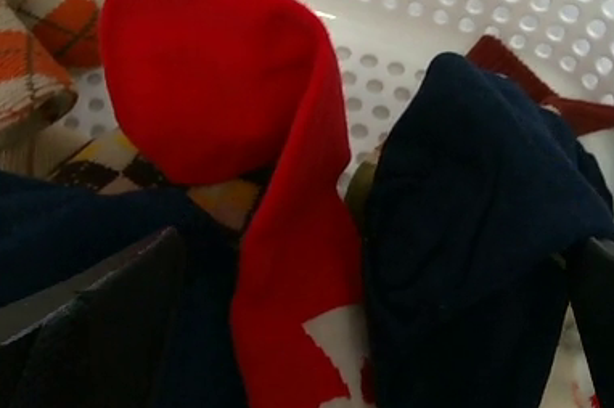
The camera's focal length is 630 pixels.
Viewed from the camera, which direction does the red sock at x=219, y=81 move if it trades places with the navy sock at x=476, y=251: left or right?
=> Right
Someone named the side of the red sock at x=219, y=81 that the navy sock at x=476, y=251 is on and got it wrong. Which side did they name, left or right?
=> Left
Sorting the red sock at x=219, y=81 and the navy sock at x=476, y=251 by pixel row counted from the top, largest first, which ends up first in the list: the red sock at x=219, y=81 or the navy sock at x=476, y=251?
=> The navy sock
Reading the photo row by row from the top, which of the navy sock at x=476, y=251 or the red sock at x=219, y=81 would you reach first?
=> The red sock
